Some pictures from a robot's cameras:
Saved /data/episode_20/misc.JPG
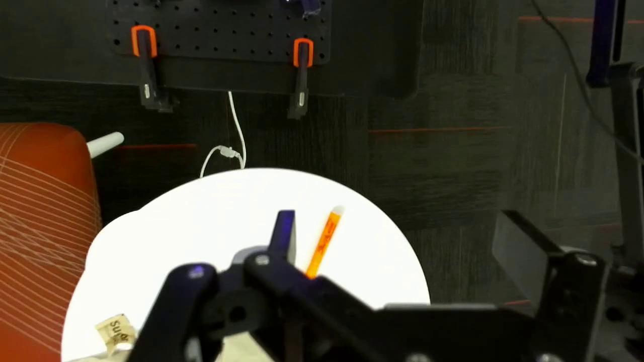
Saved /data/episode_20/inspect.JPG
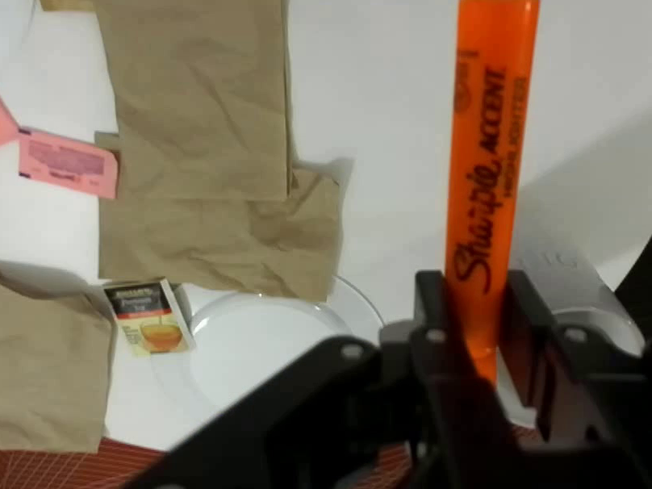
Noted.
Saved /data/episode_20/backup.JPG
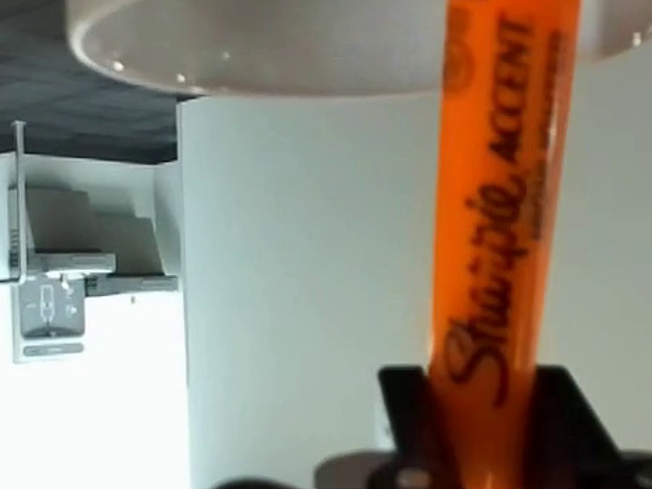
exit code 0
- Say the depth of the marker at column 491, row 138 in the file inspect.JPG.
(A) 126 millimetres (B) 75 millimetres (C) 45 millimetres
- A
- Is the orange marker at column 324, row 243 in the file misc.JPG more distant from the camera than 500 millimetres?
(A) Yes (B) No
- A
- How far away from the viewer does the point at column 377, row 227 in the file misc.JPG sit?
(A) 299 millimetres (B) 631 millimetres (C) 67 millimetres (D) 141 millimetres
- B
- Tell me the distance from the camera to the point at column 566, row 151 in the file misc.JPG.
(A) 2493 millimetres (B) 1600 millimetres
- B
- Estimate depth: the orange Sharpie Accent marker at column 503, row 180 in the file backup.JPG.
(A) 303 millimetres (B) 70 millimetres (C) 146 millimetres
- C
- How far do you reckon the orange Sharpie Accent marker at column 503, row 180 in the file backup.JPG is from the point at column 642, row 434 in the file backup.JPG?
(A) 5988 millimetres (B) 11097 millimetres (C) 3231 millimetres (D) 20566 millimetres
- C
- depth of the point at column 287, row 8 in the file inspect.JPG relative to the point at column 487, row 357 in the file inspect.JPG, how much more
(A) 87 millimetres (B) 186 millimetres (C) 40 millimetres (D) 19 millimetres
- B
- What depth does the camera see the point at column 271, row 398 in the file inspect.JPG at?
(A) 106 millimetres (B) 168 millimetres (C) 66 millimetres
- A
